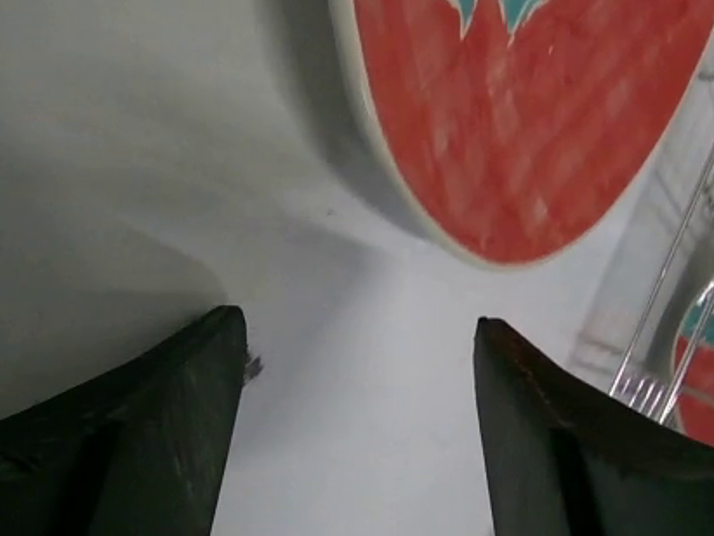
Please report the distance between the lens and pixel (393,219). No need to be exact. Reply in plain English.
In camera coordinates, pixel (393,219) has a depth of 0.19 meters.
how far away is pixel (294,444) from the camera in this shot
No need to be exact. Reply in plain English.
From the lens, pixel (294,444) is about 0.19 meters away.
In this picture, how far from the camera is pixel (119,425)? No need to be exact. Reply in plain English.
From the viewpoint of this photo, pixel (119,425) is 0.09 meters away.
